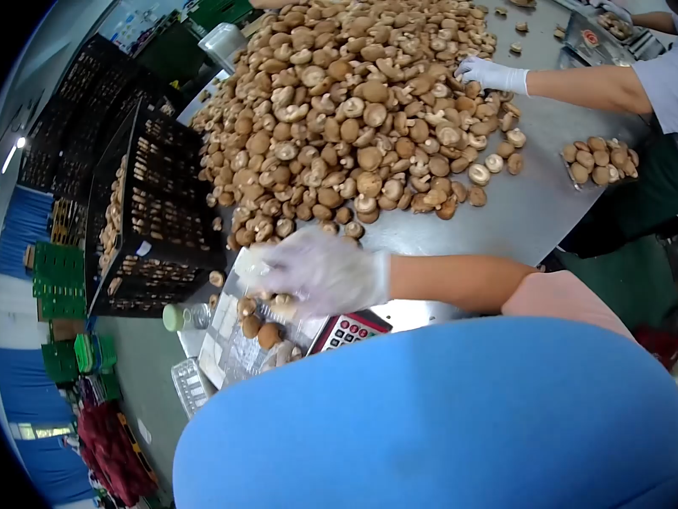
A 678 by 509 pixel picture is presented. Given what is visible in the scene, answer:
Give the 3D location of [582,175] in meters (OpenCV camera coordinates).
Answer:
(0.461, -0.158, 0.317)

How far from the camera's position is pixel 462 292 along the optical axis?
0.278 meters

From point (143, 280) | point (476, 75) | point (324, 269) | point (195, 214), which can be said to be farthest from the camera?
point (195, 214)

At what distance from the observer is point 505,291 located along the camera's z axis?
272 millimetres

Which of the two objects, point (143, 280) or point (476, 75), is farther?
point (143, 280)

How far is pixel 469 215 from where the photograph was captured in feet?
1.404

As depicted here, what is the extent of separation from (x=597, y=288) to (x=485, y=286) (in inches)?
23.88

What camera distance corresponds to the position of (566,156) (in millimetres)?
340

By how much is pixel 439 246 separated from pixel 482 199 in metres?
0.118

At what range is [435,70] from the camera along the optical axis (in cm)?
38.3

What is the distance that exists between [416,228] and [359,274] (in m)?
0.218

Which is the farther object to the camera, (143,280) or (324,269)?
(143,280)

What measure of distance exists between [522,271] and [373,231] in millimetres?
285

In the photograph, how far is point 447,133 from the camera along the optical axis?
1.226 ft

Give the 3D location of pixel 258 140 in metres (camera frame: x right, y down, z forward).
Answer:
(-0.164, -0.225, 0.468)

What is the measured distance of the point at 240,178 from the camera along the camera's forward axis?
21.88 inches

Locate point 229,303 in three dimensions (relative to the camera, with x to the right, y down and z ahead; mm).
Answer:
(-210, 91, 459)

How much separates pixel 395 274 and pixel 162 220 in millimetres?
508

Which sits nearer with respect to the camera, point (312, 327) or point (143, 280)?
point (312, 327)

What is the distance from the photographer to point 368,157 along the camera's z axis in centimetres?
42.2

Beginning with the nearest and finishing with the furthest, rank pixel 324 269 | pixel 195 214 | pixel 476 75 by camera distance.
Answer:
1. pixel 324 269
2. pixel 476 75
3. pixel 195 214

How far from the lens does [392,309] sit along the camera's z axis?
504mm

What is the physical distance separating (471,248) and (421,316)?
0.536 feet
